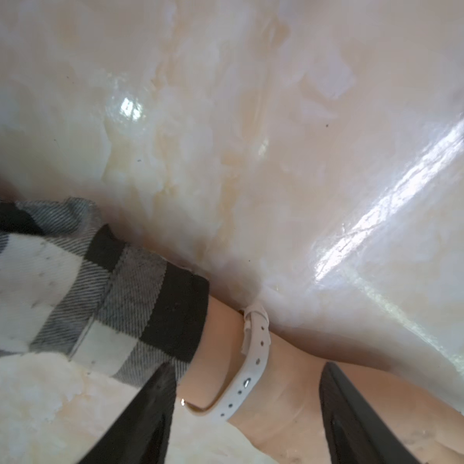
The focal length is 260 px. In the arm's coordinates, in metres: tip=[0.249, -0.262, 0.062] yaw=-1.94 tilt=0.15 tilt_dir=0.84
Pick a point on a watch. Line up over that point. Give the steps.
Watch: pixel (254, 358)
Going straight down, the gripper lands at: (265, 287)
Gap right in the image ≈ -0.002 m
Gap up in the image ≈ -0.012 m
Image right, in the arm's axes = (cos(yaw), sin(yaw)) = (cos(-1.94), sin(-1.94)) = (-0.361, -0.933)
Image up, in the arm's axes = (-sin(yaw), cos(yaw)) = (0.933, -0.361)
Move = gap right · image right + gap up · image up = -0.002 · (-0.361, -0.933) + (-0.012) · (0.933, -0.361) = (-0.010, 0.006) m
Goal = tip + move = (0.249, -0.262) + (-0.010, 0.006) = (0.239, -0.256) m
Distance to move = √((-0.010)² + 0.006²) = 0.012 m
Lined up already (within 0.02 m)? 0.012 < 0.02, so yes
